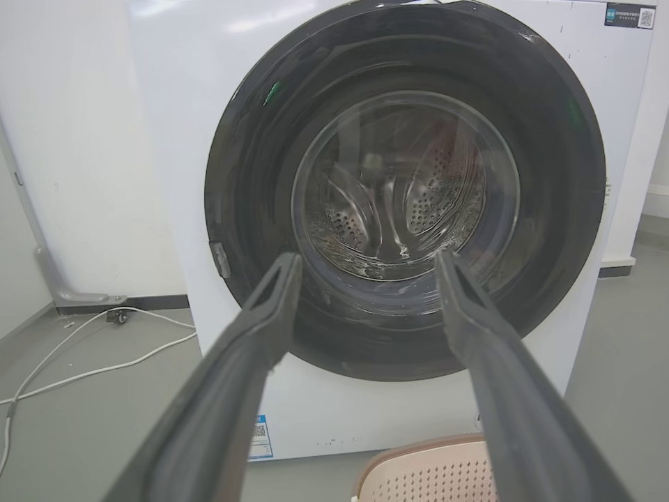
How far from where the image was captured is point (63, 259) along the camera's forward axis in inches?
43.89

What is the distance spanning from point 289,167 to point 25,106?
36.86 inches

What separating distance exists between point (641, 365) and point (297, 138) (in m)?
0.97

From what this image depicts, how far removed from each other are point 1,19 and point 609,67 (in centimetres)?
126.7

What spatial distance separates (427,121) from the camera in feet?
1.37

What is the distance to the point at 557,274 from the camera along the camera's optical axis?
0.44 meters

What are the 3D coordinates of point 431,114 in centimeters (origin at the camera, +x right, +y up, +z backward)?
(11.8, 16.8, -40.9)

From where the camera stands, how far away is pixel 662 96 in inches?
35.27

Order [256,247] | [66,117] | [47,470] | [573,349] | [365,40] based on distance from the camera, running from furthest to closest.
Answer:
[66,117], [47,470], [573,349], [256,247], [365,40]

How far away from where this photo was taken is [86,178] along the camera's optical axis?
1010mm

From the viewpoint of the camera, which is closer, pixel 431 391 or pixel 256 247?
pixel 256 247

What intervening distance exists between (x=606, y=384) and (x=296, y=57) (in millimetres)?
925

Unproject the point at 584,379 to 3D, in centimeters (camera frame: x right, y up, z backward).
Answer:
(59.0, -30.8, -75.1)

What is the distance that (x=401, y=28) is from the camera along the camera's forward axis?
1.102ft

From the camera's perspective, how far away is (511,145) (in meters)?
0.40

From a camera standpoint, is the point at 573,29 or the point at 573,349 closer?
the point at 573,29

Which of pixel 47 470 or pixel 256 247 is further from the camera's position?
pixel 47 470

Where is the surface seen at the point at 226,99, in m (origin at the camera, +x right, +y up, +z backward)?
(-0.120, 0.169, -0.393)

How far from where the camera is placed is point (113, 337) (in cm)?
107.6

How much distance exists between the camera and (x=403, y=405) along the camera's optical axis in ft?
1.93

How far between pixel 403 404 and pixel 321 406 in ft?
0.45

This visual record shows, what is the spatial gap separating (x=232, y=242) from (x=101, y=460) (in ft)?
1.98

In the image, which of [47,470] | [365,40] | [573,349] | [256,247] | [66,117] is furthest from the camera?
[66,117]
